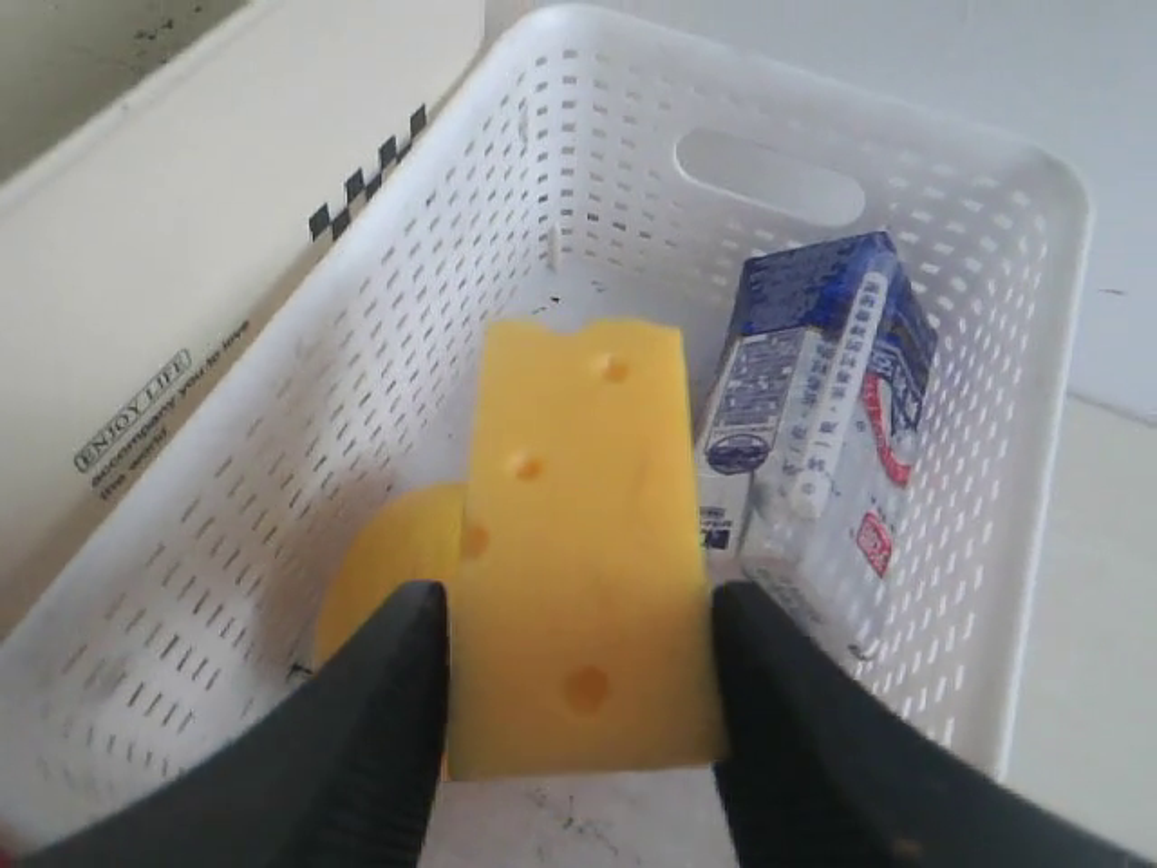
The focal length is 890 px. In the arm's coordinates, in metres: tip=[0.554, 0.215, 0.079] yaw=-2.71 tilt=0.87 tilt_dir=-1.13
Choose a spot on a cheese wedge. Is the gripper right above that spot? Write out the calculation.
Cheese wedge: pixel (579, 579)
Going straight down, the gripper lands at: (586, 648)
Gap right in the image: about -0.001 m
Gap up in the image: about 0.005 m
Image right, in the arm's axes = (cos(yaw), sin(yaw)) = (cos(-2.71), sin(-2.71)) = (-0.908, -0.418)
Image up, in the arm's axes = (-sin(yaw), cos(yaw)) = (0.418, -0.908)
Move = gap right * image right + gap up * image up = -0.001 * (-0.908, -0.418) + 0.005 * (0.418, -0.908) = (0.003, -0.004) m
Goal = tip + move = (0.554, 0.215) + (0.003, -0.004) = (0.557, 0.211) m
Distance to move = sqrt(0.003^2 + (-0.004)^2) = 0.005 m
Lined up (within 0.02 m)? 0.005 < 0.02, so yes
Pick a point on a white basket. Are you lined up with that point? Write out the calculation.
White basket: pixel (454, 273)
Going straight down, the gripper lands at: (586, 648)
Gap right in the image: about -0.033 m
Gap up in the image: about 0.118 m
Image right, in the arm's axes = (cos(yaw), sin(yaw)) = (cos(-2.71), sin(-2.71)) = (-0.908, -0.418)
Image up, in the arm's axes = (-sin(yaw), cos(yaw)) = (0.418, -0.908)
Move = gap right * image right + gap up * image up = -0.033 * (-0.908, -0.418) + 0.118 * (0.418, -0.908) = (0.079, -0.093) m
Goal = tip + move = (0.554, 0.215) + (0.079, -0.093) = (0.633, 0.122) m
Distance to move = sqrt(0.079^2 + (-0.093)^2) = 0.122 m
Lined up (within 0.02 m)? 0.122 >= 0.02, so no
